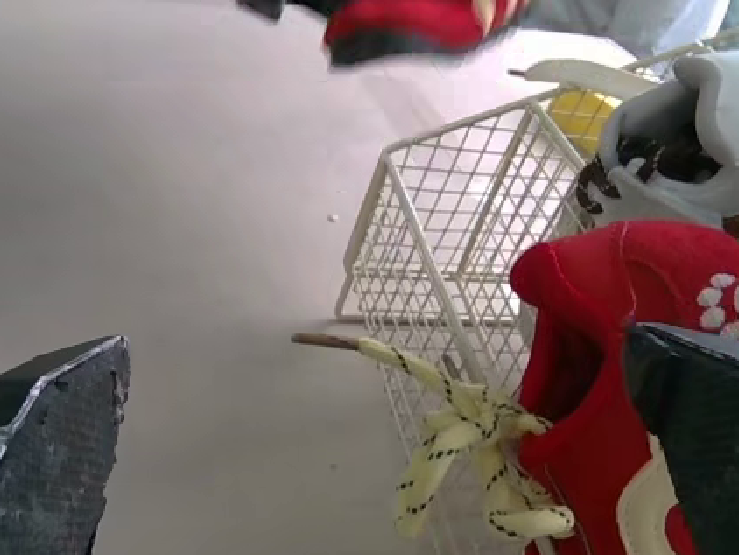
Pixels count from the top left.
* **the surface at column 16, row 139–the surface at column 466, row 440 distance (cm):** 36.4
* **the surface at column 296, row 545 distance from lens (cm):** 28.2
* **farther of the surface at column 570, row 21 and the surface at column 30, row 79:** surface at column 570, row 21
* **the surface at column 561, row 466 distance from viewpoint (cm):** 17.9
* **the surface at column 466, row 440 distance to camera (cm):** 17.7
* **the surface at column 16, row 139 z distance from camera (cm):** 41.4
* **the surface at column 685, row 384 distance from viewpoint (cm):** 9.1
